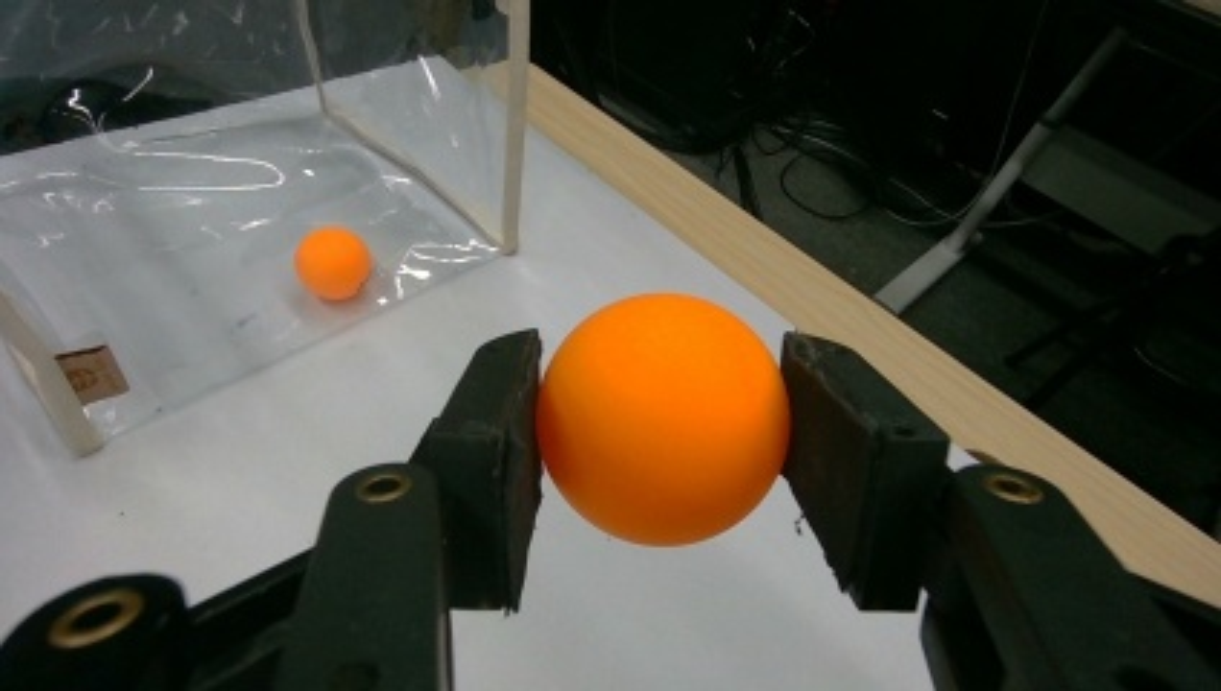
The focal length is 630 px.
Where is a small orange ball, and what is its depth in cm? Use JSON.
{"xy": [332, 260], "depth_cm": 33.7}
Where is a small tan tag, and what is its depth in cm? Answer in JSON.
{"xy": [90, 367], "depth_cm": 25.7}
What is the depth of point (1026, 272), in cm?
156.2
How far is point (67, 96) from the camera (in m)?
0.372
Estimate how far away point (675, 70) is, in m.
1.595
